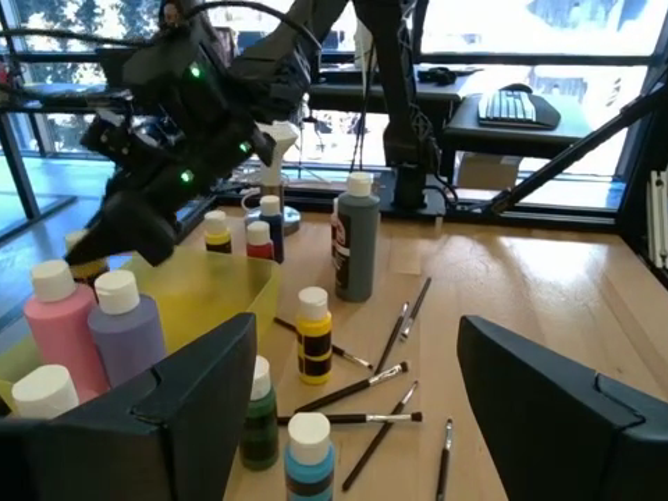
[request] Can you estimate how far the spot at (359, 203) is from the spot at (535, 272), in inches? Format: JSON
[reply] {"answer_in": 12.1}
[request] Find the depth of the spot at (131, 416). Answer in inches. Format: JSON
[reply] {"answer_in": 2.3}
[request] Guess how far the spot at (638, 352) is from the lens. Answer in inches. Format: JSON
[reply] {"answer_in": 20.0}
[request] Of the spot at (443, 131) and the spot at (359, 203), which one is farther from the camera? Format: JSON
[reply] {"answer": "spot at (443, 131)"}
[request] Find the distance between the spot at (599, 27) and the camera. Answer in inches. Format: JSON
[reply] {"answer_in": 118.5}
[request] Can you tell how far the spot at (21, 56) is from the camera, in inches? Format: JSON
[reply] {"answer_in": 130.8}
